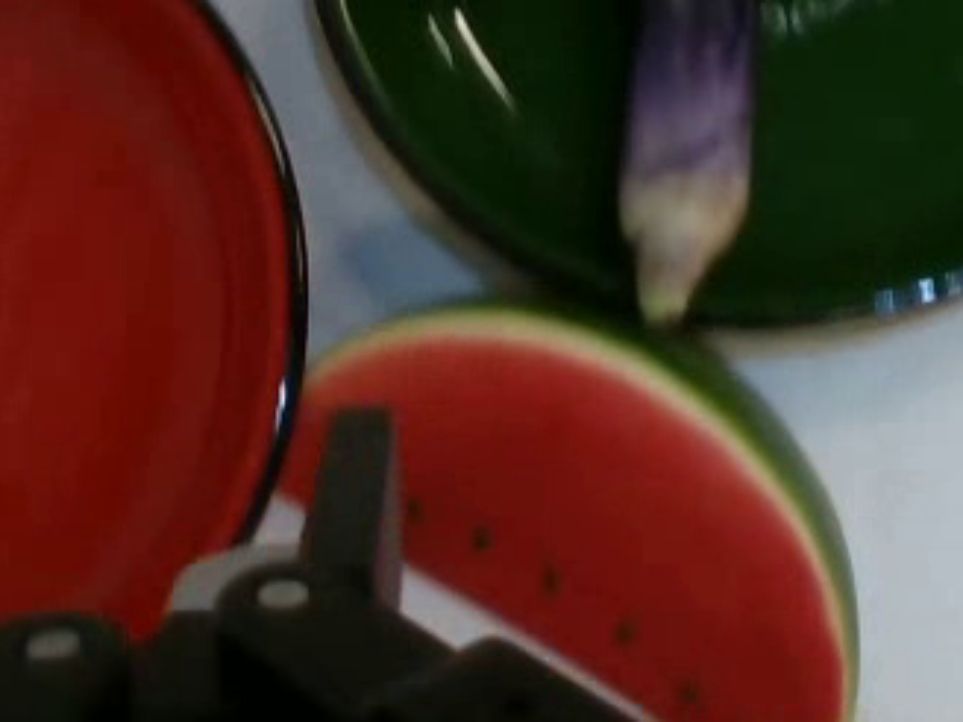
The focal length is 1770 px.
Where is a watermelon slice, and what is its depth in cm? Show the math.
Location: (603, 497)
Opposite edges: (362, 337), (856, 644)
Size in the image = √((856 - 362)² + (644 - 337)²) = 582 px
Actual size ≈ 12.4 cm
Depth = focal length · actual size / size in the image = 1770 · 12.4 / 582 = 37.7 cm
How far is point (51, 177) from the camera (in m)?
0.459
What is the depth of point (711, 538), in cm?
37.8
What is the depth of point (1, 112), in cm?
46.5
